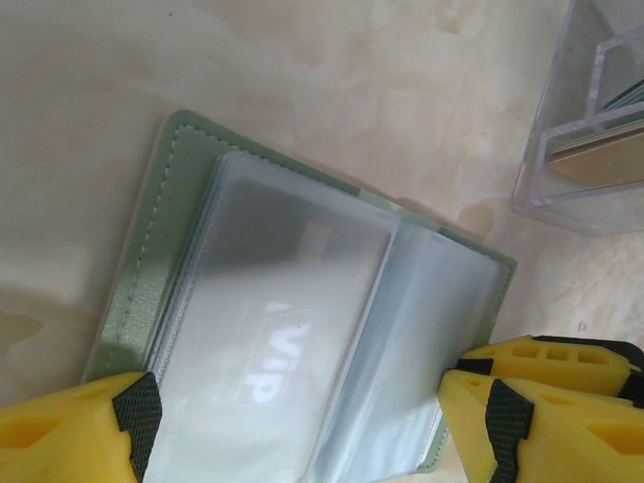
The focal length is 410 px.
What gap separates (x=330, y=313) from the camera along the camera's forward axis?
0.124 metres

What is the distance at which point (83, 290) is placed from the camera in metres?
0.089

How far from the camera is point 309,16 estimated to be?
103 mm

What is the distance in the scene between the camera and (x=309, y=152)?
0.113 metres

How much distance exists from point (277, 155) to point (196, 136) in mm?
22

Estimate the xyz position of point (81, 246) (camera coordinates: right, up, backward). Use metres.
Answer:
(-0.051, -0.001, -0.086)

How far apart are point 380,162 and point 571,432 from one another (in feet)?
0.286

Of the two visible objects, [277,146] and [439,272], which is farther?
[439,272]

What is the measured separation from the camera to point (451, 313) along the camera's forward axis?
0.544 ft

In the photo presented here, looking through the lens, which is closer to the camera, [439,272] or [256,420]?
[256,420]

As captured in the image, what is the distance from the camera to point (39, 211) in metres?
0.080

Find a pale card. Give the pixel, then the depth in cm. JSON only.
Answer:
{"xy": [270, 358], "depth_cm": 11.3}

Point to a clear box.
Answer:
(578, 213)

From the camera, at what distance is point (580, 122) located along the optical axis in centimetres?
16.3

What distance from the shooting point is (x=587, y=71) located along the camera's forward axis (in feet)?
0.618

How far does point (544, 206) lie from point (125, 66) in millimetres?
170

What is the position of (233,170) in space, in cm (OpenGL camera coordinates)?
(-2.1, 1.7, -9.9)

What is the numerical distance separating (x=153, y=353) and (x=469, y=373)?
0.122m

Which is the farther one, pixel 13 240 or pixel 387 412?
pixel 387 412
